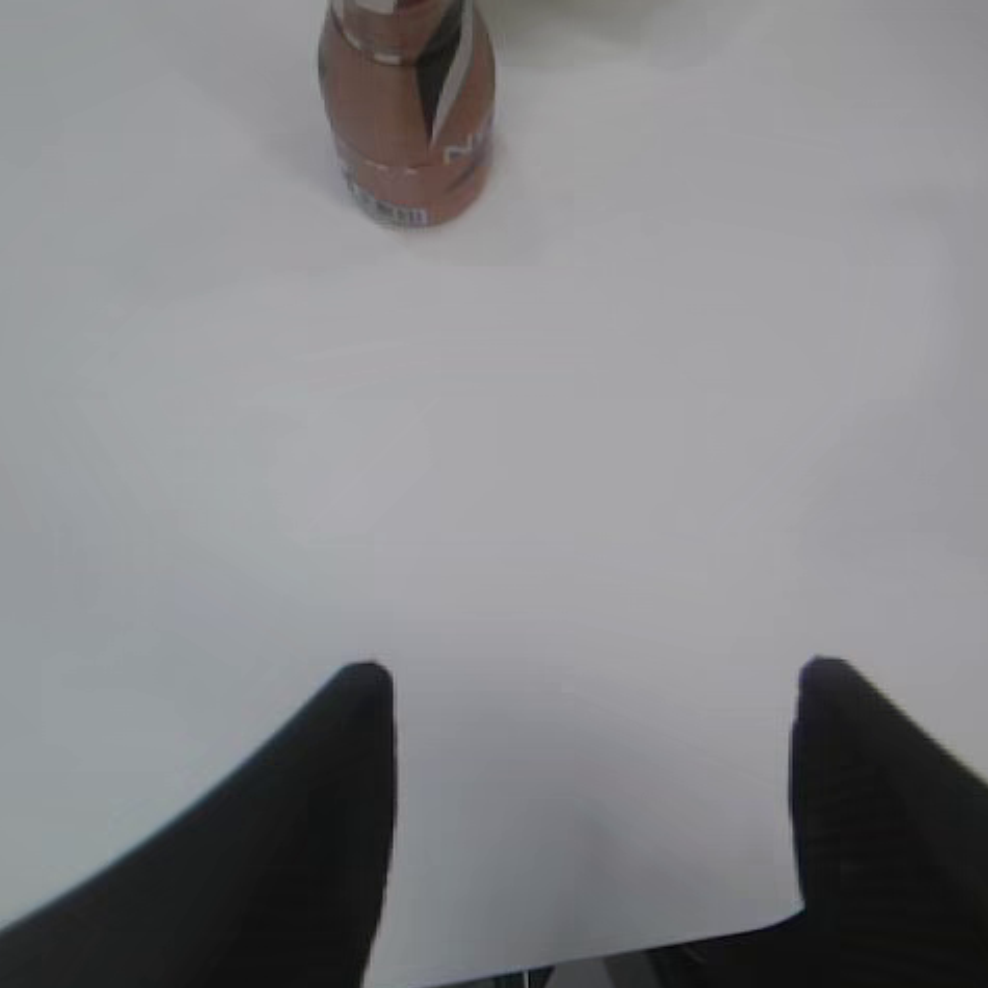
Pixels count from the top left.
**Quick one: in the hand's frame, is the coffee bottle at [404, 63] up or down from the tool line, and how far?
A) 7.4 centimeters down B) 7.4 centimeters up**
B)

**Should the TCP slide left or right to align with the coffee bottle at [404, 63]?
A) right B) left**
B)

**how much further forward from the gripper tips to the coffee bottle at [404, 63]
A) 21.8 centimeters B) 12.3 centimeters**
A)

